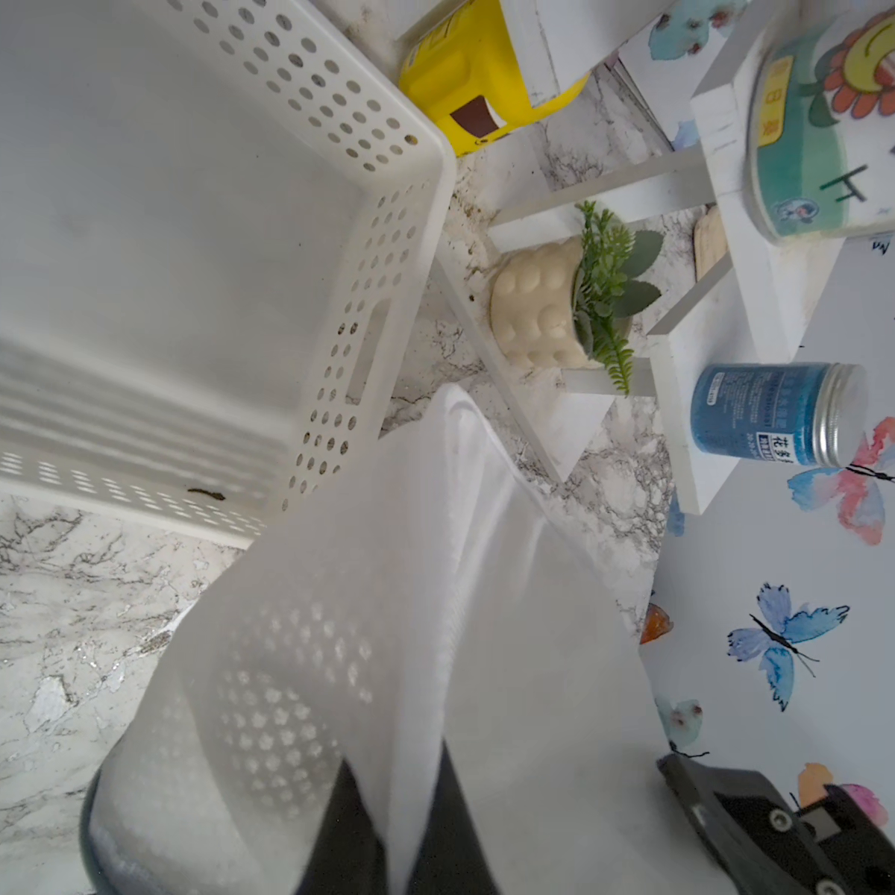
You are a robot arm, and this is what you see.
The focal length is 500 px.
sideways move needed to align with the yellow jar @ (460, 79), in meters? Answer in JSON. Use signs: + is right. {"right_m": 0.042}
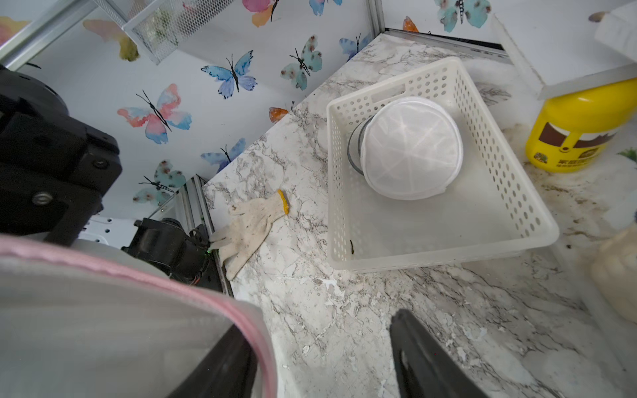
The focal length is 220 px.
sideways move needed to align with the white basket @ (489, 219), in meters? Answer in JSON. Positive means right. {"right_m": 0.244}
